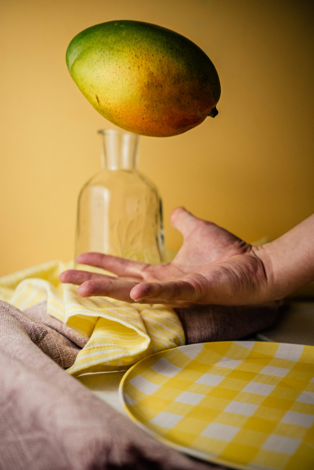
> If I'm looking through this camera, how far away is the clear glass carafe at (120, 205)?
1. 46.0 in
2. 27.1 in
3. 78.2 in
2
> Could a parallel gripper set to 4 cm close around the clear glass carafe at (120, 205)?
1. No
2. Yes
1
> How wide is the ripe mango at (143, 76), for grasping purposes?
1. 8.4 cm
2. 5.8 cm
1
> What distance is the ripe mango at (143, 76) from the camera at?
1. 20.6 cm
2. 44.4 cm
2
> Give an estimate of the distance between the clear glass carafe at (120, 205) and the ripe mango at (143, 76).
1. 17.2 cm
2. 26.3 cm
2
